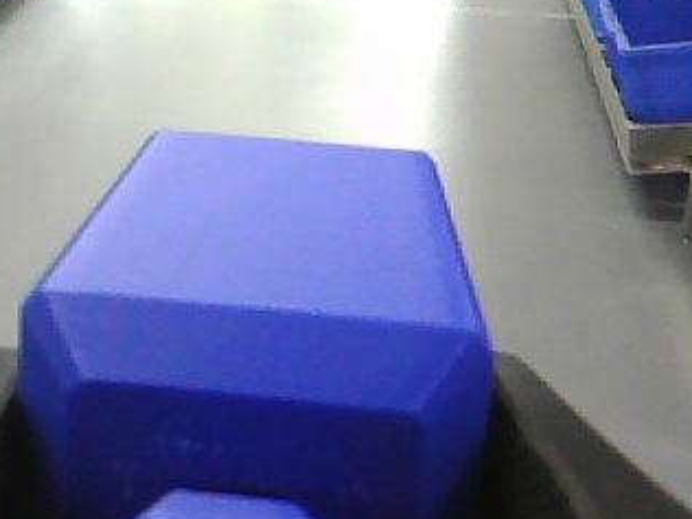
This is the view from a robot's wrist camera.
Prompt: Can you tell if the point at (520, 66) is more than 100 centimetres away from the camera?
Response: Yep

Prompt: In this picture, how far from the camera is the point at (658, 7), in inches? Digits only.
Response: 95.3

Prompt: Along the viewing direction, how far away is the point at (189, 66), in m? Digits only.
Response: 2.986

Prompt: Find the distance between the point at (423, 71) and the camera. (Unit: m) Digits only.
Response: 2.996

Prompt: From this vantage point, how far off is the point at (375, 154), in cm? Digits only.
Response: 17.2

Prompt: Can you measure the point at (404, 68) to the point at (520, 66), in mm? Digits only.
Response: 321

